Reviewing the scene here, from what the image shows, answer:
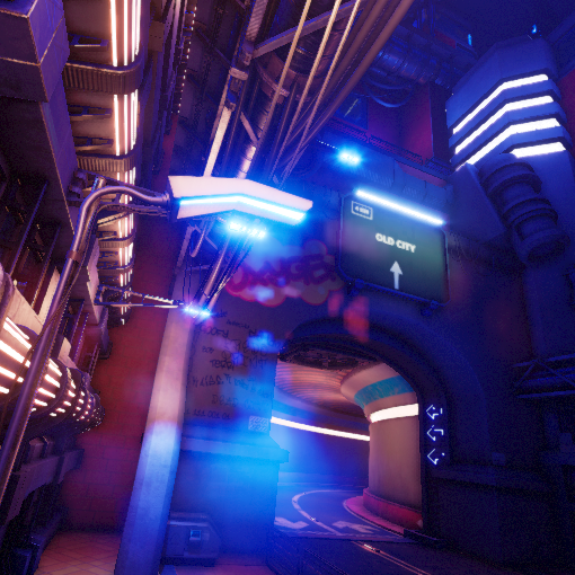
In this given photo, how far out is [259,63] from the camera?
7632 millimetres

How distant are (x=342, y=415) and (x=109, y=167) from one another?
59.2 meters

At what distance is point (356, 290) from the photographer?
2018 cm

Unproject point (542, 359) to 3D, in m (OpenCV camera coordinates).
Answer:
(14.75, 4.27, 21.84)

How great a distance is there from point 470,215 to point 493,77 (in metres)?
16.6

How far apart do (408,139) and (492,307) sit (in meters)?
25.7

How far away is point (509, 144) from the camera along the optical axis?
31.6 metres

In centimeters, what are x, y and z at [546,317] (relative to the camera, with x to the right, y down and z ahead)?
(1683, 209, 2483)

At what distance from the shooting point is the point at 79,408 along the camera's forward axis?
7527 millimetres

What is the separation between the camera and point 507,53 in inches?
1395

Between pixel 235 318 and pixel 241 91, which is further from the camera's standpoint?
pixel 235 318

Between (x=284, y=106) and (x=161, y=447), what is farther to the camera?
(x=161, y=447)

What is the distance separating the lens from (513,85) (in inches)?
1354

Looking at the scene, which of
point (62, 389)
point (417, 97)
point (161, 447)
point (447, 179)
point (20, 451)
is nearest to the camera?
point (62, 389)

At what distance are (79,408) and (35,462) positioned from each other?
1.57m

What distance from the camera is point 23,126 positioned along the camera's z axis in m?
4.07

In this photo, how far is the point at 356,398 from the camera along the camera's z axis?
38.0 metres

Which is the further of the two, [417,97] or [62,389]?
[417,97]

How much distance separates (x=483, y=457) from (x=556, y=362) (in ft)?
26.3

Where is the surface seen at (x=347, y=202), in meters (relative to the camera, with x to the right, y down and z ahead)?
(3.44, -4.90, 21.96)

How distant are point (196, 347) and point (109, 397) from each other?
14.9 feet

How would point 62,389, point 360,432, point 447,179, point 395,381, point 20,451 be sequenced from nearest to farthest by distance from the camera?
point 62,389 → point 20,451 → point 395,381 → point 447,179 → point 360,432

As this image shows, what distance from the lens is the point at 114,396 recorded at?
15.5 m
